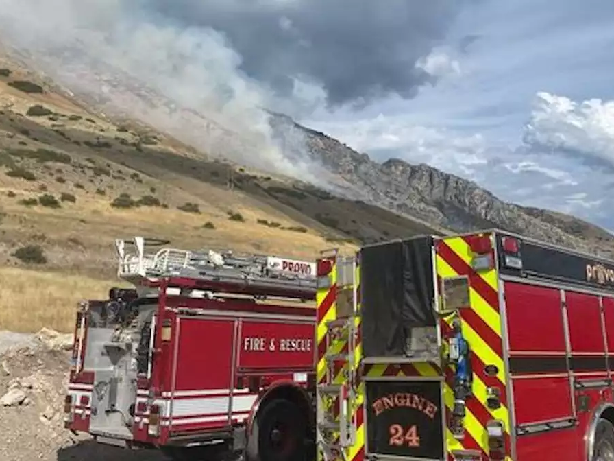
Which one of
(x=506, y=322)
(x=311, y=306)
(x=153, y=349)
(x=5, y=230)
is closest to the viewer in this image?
(x=506, y=322)

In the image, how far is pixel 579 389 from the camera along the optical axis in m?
7.58

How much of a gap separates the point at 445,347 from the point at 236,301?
4.50 meters

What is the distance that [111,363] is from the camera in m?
10.2

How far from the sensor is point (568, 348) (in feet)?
24.9

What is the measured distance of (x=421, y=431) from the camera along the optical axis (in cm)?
713

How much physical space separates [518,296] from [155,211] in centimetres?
4824

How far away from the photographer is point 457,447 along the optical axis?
6740mm

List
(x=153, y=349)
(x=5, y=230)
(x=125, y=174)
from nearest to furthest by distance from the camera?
(x=153, y=349)
(x=5, y=230)
(x=125, y=174)

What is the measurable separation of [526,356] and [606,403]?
177cm

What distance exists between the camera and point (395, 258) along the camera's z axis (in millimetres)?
7608

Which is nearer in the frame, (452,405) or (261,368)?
(452,405)

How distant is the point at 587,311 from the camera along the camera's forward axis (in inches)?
319

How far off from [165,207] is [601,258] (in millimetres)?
50753

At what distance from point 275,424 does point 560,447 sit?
16.1ft

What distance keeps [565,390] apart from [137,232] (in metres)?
37.5

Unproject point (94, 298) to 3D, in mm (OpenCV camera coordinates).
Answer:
(-6813, 2168, 23960)

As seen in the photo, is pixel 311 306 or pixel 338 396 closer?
pixel 338 396

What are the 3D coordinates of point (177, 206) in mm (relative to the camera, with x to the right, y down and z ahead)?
(-10452, -1917, 60197)

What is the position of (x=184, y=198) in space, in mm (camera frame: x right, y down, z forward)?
(-10770, -2813, 65474)

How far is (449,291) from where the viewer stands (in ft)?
23.2

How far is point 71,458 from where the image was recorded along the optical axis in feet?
38.0

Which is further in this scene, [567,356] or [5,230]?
[5,230]
